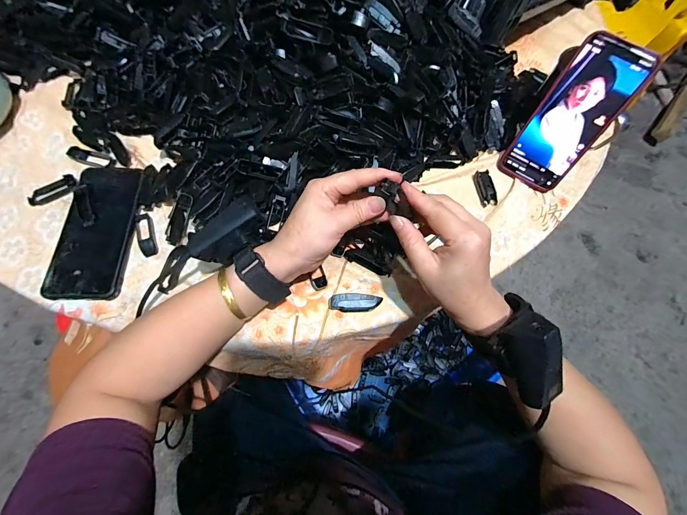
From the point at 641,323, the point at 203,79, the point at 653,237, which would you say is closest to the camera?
the point at 203,79

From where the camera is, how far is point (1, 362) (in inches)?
41.17

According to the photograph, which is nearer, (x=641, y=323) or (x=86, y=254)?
(x=86, y=254)

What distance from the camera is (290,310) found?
1.135ft

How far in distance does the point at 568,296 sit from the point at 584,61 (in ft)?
3.71

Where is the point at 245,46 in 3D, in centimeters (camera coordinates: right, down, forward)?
(-12.2, -26.3, 39.4)

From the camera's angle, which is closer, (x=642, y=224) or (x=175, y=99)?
(x=175, y=99)

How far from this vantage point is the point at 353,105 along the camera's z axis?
37.8 cm

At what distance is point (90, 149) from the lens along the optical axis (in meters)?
0.41

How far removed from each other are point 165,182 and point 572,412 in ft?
1.60

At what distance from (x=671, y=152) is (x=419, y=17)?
6.127 feet

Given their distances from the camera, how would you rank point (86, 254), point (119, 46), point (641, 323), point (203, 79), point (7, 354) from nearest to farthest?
point (86, 254)
point (203, 79)
point (119, 46)
point (7, 354)
point (641, 323)

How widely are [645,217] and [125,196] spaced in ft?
6.27

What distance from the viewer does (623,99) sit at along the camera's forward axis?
0.35 meters

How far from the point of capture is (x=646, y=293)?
1.26 metres

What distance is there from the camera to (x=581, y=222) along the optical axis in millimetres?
1334

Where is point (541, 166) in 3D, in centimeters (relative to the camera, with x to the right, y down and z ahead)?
(25.2, -11.6, 40.3)

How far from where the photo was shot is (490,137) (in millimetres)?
422

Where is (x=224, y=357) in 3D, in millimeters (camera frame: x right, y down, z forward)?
(-142, 119, 378)

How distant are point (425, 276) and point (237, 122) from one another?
0.29 metres

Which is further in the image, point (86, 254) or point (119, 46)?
point (119, 46)

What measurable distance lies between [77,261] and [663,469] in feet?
5.51

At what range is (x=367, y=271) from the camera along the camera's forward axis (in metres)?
0.36
